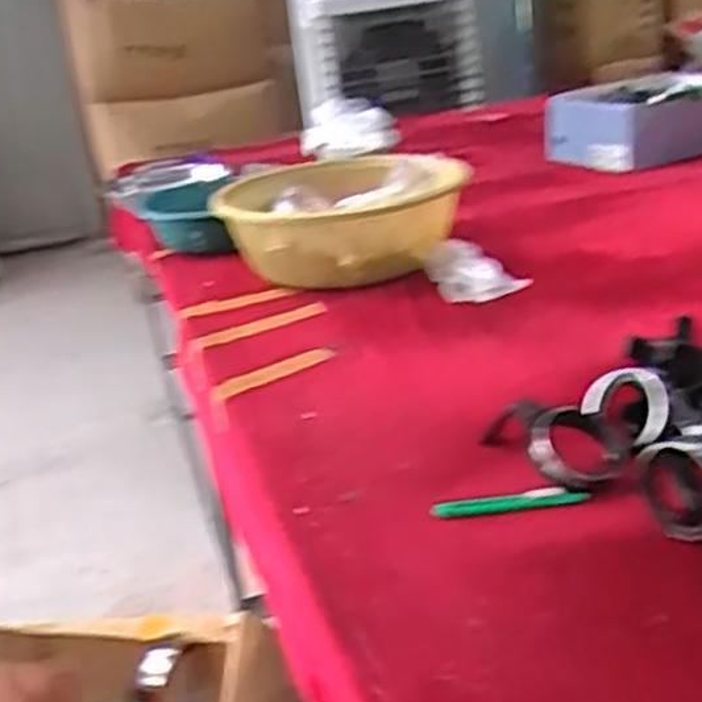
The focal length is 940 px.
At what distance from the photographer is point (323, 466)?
82.8 cm

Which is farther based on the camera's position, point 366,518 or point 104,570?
point 104,570

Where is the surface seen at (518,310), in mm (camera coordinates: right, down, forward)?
(208, -51, 1166)

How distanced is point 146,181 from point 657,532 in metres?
1.457

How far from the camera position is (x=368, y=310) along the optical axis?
1198mm

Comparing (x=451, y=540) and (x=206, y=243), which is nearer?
(x=451, y=540)

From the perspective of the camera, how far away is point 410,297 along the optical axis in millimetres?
1214

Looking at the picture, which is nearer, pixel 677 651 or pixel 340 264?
pixel 677 651

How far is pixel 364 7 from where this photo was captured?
258.2 cm

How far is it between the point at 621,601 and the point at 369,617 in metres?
0.169

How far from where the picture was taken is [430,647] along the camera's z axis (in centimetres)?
60.5

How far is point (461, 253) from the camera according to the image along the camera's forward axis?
1.227 m

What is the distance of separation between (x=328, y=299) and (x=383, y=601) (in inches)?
25.40

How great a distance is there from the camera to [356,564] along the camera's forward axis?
70.6 centimetres

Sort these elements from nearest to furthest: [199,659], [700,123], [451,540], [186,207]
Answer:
[451,540]
[199,659]
[186,207]
[700,123]

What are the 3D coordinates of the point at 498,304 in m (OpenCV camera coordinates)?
(0.184, -0.058, 1.171)

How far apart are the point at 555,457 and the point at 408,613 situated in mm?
186

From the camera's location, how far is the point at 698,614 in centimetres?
60.2

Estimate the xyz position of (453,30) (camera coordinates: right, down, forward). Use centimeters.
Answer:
(29.4, -91.6, 267.6)

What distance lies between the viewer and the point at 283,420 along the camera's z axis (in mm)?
919

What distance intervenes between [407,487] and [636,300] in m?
0.553

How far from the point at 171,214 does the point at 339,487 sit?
2.567ft

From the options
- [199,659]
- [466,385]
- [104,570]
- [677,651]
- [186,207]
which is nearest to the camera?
[677,651]
